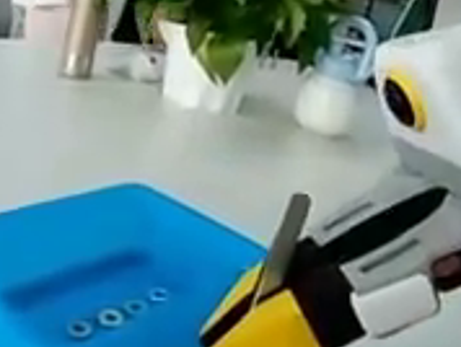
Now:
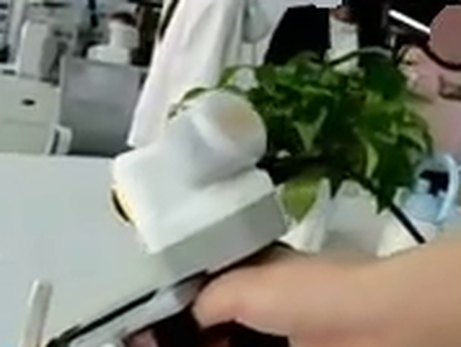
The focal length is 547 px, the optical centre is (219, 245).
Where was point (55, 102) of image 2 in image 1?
out of view
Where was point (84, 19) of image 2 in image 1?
out of view
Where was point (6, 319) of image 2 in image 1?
out of view
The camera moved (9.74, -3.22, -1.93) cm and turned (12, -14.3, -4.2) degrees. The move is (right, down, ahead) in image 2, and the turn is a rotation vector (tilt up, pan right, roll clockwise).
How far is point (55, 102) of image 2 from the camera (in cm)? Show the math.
Match in image 1: out of view, so can't triangulate
Estimated depth ~ 263.3 cm
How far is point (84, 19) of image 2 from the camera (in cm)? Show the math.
Match in image 1: out of view, so can't triangulate
Estimated depth ~ 544.1 cm
